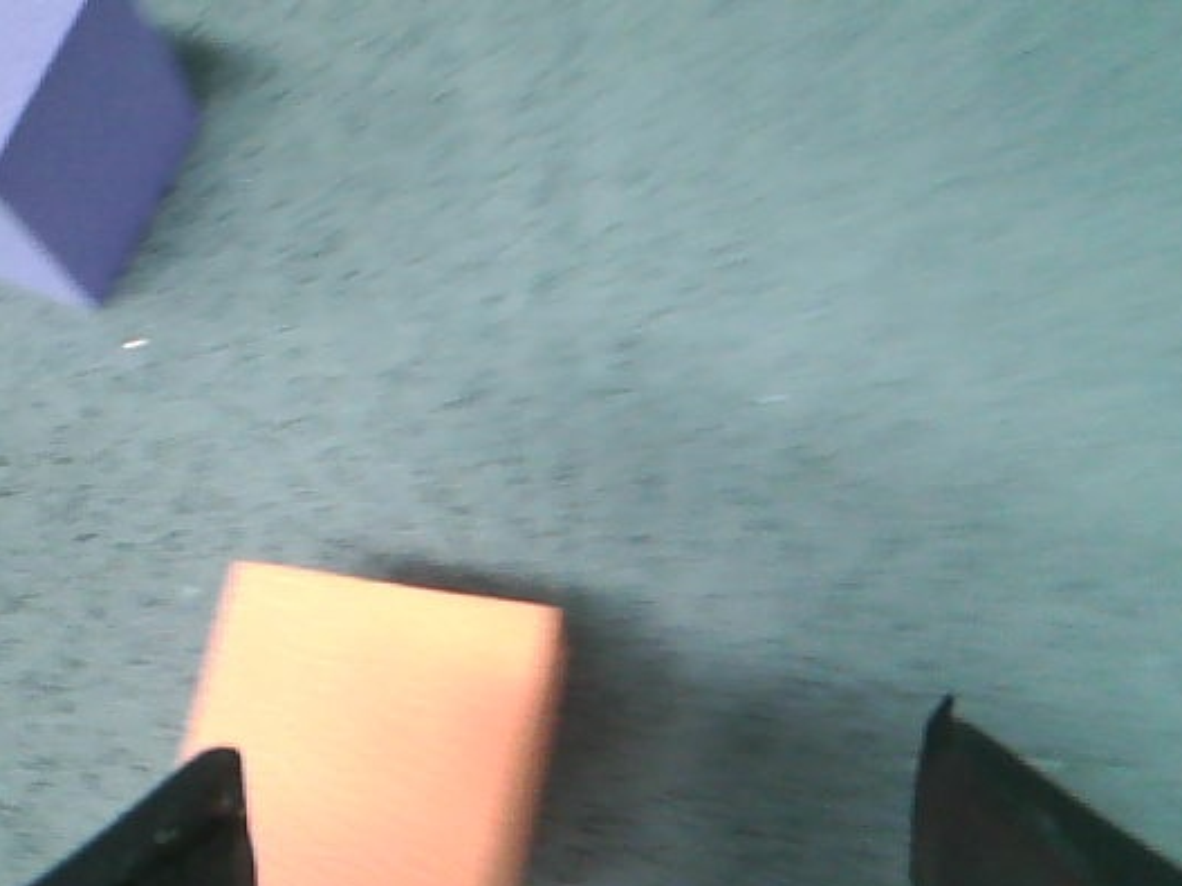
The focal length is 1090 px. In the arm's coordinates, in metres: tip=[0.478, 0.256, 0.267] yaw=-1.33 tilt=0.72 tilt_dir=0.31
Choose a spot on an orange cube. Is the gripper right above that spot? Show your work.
Orange cube: at (386, 707)
Going straight down, the gripper lands at: (624, 874)
Gap right in the picture ~ -0.038 m
Gap up in the picture ~ 0.025 m
Picture right, in the arm's axes = (cos(yaw), sin(yaw)) = (cos(-1.33), sin(-1.33)) = (0.238, -0.971)
Picture up, in the arm's axes = (-sin(yaw), cos(yaw)) = (0.971, 0.238)
Move = gap right * picture right + gap up * picture up = -0.038 * (0.238, -0.971) + 0.025 * (0.971, 0.238) = (0.015, 0.043) m
Goal = tip + move = (0.478, 0.256) + (0.015, 0.043) = (0.493, 0.299) m
Distance to move = sqrt(0.015**2 + 0.043**2) = 0.046 m
Lined up (within 0.02 m)? 0.046 >= 0.02, so no
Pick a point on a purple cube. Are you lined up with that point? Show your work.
Purple cube: at (23, 128)
Going straight down, the gripper lands at: (624, 874)
Gap right in the picture ~ -0.116 m
Gap up in the picture ~ 0.148 m
Picture right, in the arm's axes = (cos(yaw), sin(yaw)) = (cos(-1.33), sin(-1.33)) = (0.238, -0.971)
Picture up, in the arm's axes = (-sin(yaw), cos(yaw)) = (0.971, 0.238)
Move = gap right * picture right + gap up * picture up = -0.116 * (0.238, -0.971) + 0.148 * (0.971, 0.238) = (0.116, 0.148) m
Goal = tip + move = (0.478, 0.256) + (0.116, 0.148) = (0.594, 0.404) m
Distance to move = sqrt(0.116**2 + 0.148**2) = 0.188 m
Lined up (within 0.02 m)? 0.188 >= 0.02, so no
